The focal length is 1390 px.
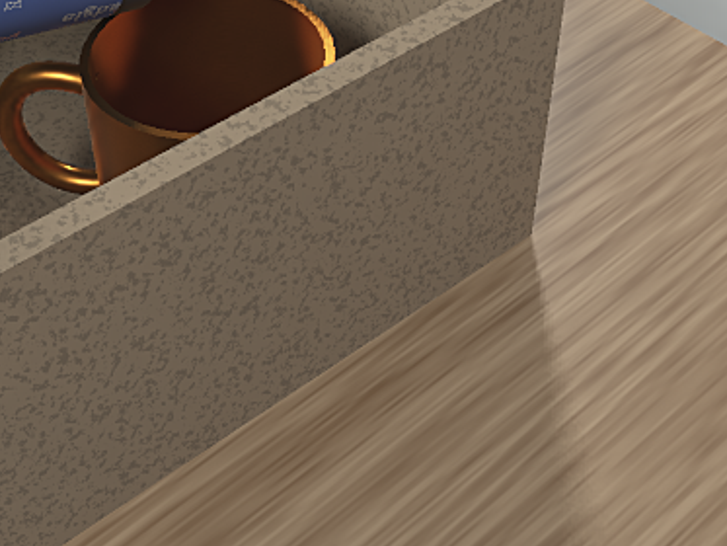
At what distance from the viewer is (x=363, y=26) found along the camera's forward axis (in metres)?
0.52

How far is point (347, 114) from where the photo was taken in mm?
398

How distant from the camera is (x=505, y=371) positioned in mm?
474

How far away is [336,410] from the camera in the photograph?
1.514 ft

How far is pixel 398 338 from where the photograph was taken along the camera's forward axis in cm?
48.4

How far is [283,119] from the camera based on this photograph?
38.0cm

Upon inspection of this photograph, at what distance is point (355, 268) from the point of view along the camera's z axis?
0.45m

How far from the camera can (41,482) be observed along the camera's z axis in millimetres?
399
